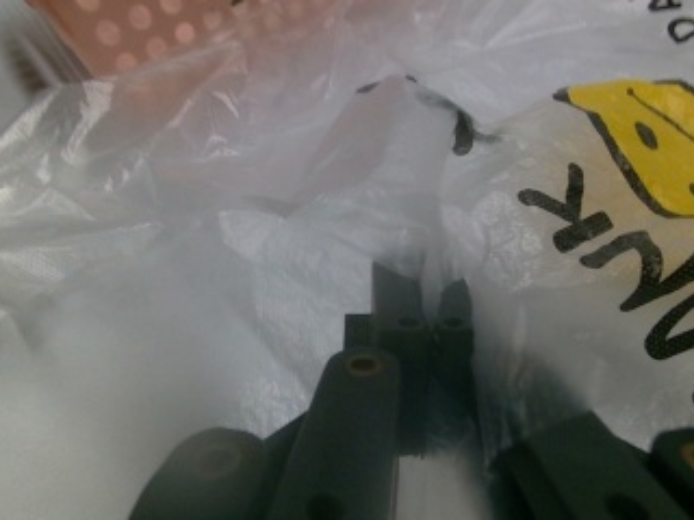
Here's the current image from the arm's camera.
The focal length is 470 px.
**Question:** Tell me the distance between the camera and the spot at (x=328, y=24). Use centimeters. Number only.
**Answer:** 25.8

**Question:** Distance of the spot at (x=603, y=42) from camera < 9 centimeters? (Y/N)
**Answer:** N

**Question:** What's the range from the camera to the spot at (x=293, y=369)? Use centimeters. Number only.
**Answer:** 16.3

